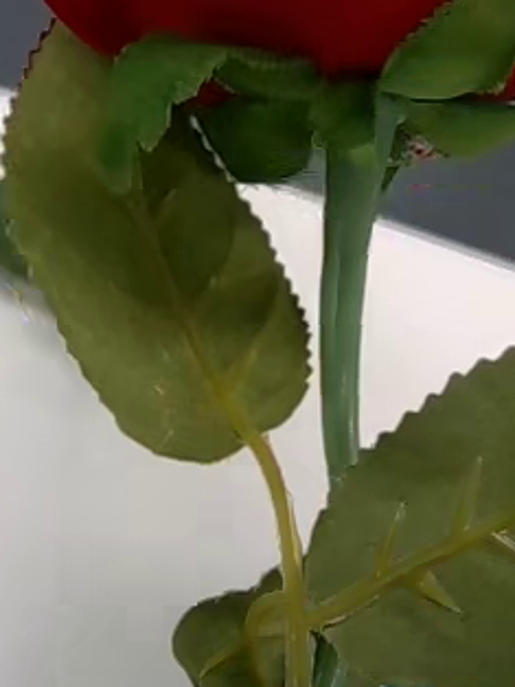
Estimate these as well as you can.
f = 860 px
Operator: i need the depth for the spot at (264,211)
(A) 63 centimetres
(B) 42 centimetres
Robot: B
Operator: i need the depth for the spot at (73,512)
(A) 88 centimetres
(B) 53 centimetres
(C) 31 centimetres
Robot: C
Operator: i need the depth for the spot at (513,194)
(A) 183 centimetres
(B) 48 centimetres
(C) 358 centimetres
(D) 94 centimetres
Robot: A
